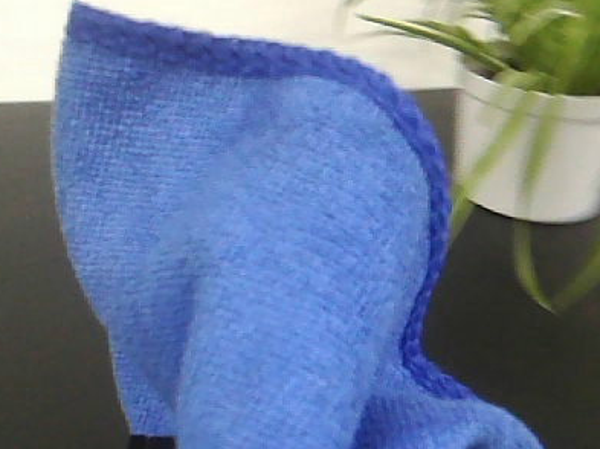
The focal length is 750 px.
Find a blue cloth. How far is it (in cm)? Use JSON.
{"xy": [252, 200], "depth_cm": 9.8}
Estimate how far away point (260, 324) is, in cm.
9.3
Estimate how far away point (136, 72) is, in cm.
10.5
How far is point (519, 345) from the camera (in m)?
0.574
